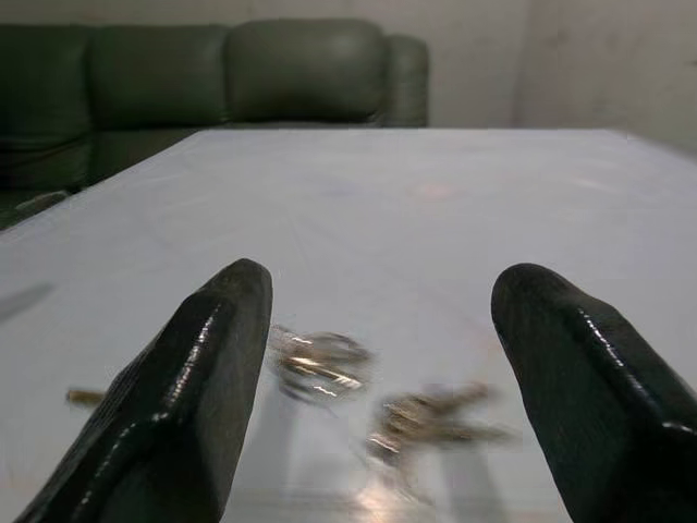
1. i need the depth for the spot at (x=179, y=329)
Roughly 6.8 centimetres.
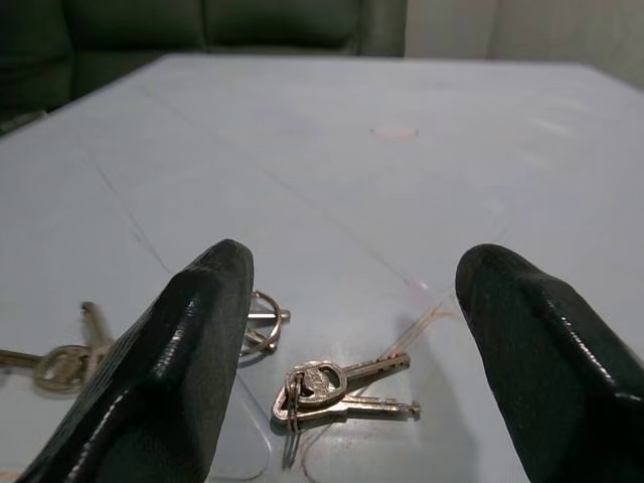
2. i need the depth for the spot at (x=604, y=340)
Roughly 6.2 centimetres.
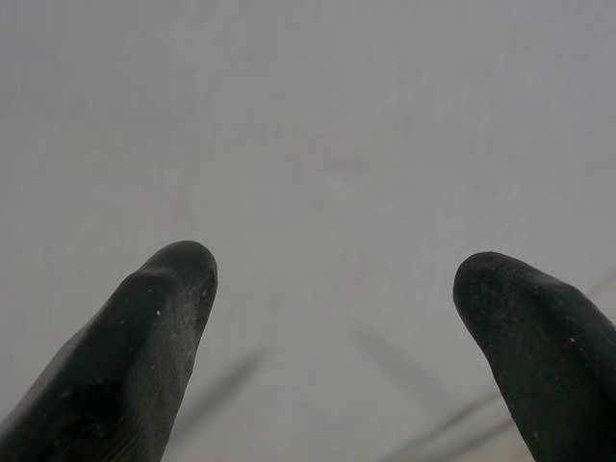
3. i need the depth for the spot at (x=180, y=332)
Roughly 7.7 centimetres.
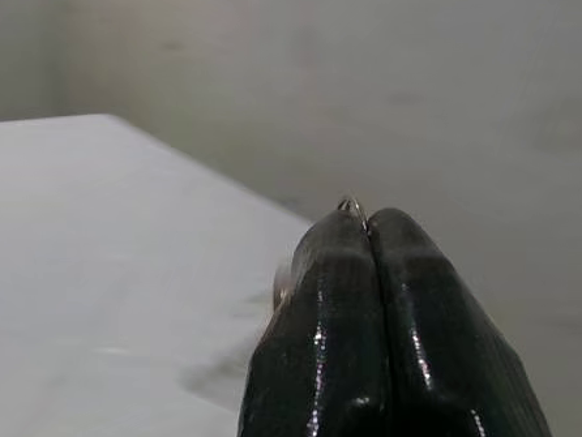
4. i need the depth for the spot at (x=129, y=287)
Roughly 39.8 centimetres.
